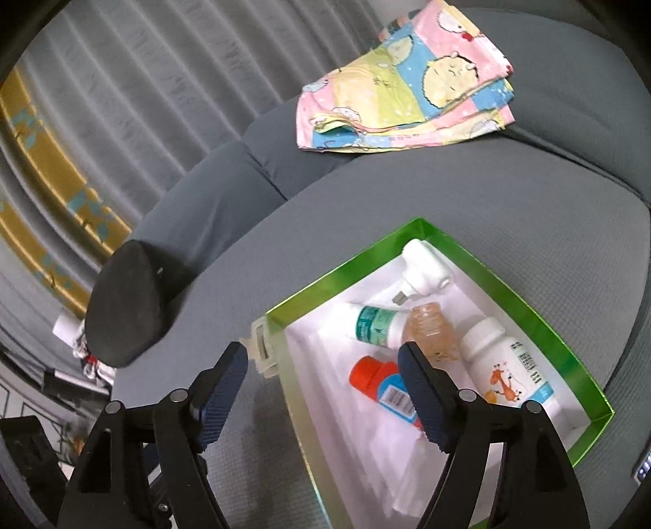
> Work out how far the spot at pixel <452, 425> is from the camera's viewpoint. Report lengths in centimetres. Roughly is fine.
6 centimetres.
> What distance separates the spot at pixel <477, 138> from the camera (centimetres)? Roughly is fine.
44 centimetres.
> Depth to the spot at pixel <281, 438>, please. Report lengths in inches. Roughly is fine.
10 inches.
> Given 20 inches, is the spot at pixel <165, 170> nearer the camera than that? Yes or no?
No.
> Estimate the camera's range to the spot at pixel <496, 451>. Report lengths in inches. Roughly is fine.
5 inches.
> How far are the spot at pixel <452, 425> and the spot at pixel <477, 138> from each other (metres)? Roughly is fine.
0.62 metres.
